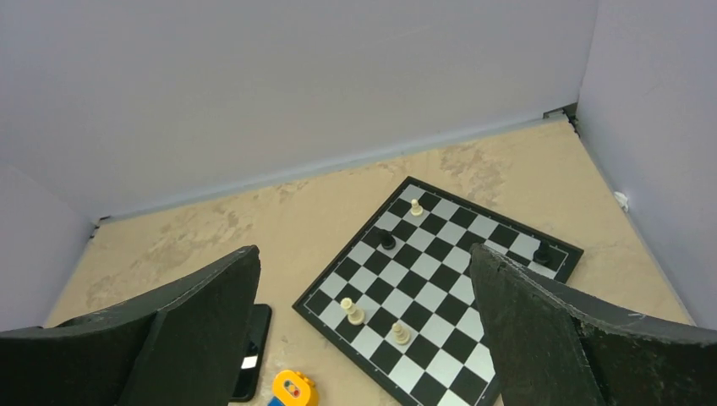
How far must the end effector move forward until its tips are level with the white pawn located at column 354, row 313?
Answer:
0.171 m
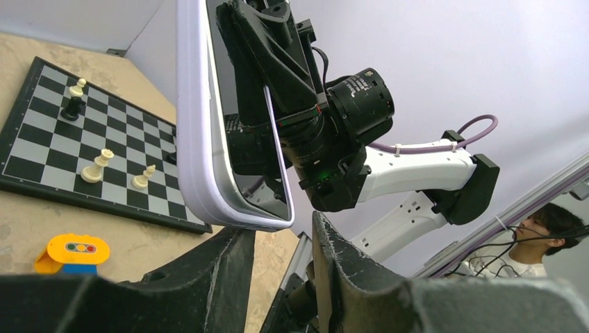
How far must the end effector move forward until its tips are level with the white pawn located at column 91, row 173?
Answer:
0.197 m
